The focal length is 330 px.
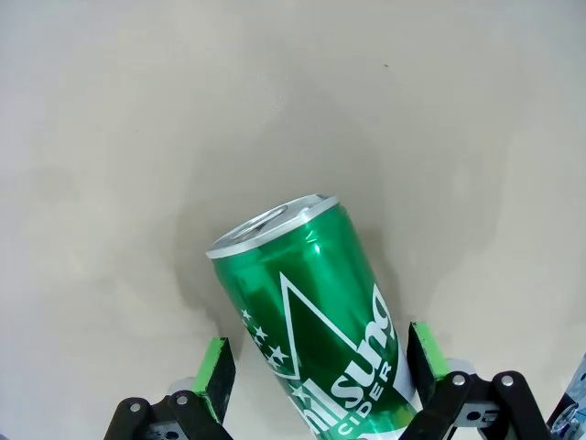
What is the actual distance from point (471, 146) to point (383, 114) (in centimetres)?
4.6

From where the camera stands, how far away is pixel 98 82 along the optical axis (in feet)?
0.452

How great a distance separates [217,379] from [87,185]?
117 millimetres

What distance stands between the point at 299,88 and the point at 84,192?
12.0 centimetres

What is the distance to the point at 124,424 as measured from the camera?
78 millimetres

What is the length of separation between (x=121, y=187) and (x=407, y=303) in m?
0.155

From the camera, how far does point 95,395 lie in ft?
0.620

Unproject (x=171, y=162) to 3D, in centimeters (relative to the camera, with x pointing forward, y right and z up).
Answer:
(14.6, -5.3, 3.1)

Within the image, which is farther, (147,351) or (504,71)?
(147,351)

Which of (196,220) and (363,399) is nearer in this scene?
(363,399)

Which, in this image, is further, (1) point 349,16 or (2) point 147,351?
(2) point 147,351

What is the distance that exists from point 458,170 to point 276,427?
0.180m

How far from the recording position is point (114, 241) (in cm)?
15.8

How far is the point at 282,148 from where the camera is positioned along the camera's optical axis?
0.143 meters

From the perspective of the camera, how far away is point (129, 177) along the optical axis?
14.9 cm

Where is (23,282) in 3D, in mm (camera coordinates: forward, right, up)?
(170, -173, -35)

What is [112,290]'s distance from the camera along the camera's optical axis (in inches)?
6.51

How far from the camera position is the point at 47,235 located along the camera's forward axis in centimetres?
16.0

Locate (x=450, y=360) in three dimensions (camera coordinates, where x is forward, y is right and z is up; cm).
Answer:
(10.0, 5.8, -4.5)

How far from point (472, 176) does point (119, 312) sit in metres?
0.199

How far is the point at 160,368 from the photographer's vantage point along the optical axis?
17.7cm
